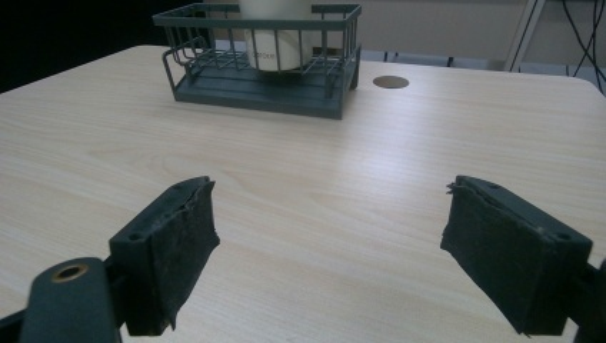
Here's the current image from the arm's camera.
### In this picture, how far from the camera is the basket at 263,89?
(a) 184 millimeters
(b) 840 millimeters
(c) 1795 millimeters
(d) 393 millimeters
(d)

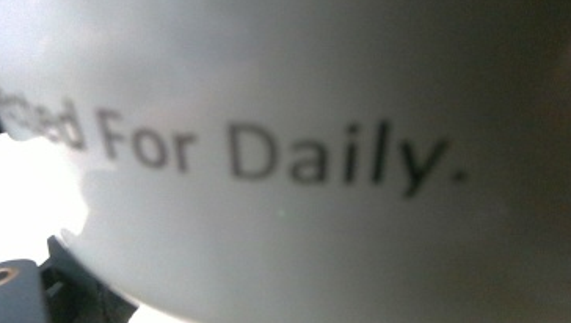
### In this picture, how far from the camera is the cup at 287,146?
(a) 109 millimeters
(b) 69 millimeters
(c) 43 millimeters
(c)

